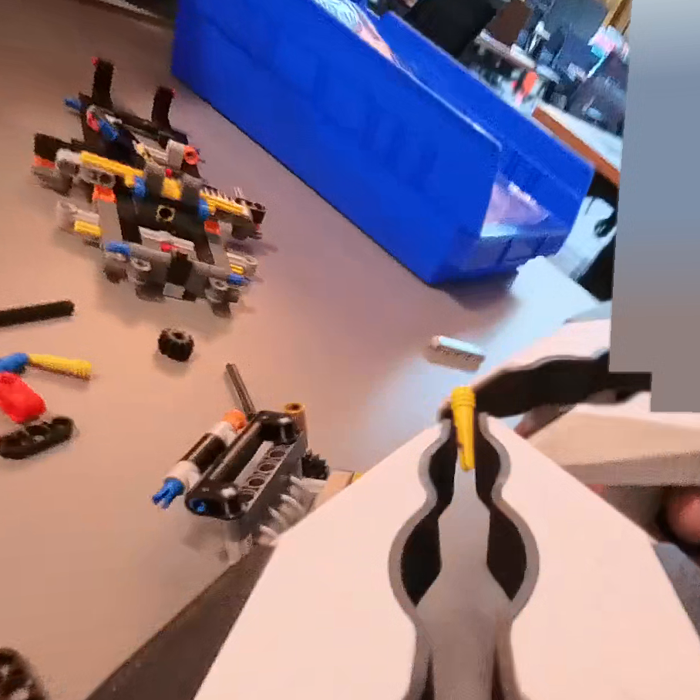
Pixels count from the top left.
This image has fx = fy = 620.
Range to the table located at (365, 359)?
Around 34.0 cm
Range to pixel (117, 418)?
Around 23.3 cm
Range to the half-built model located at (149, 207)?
Around 33.7 cm
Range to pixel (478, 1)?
Around 240.3 cm
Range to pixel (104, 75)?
Around 44.0 cm
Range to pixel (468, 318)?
Around 45.1 cm
